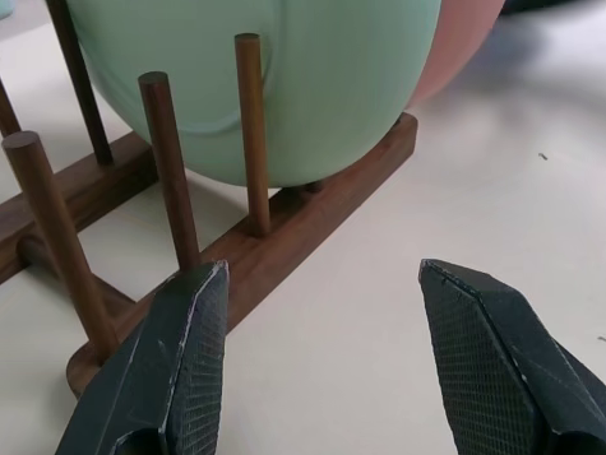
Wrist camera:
The nearer to the camera, of the surface at (272, 265) and the surface at (192, 314), is the surface at (192, 314).
The nearer to the camera, of the surface at (163, 332) and the surface at (101, 358), is the surface at (163, 332).
The nearer to the camera, of the surface at (443, 301) and the surface at (153, 103), is the surface at (443, 301).
The actual distance between the surface at (163, 332) and the surface at (153, 103) is close to 7.8 cm.
The surface at (422, 125) has a depth from the camera of 30.3 cm.
